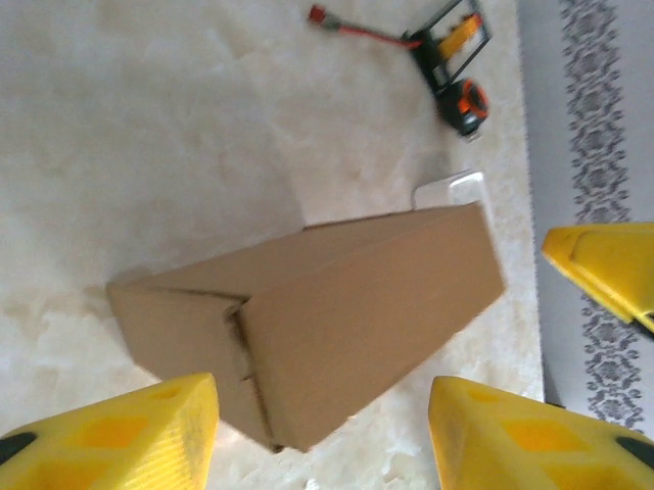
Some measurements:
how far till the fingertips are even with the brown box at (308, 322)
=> 3.9 centimetres
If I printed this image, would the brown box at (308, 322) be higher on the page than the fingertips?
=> yes
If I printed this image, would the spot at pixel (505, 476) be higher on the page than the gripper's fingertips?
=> no
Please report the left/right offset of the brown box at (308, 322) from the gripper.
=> left 0.5 centimetres
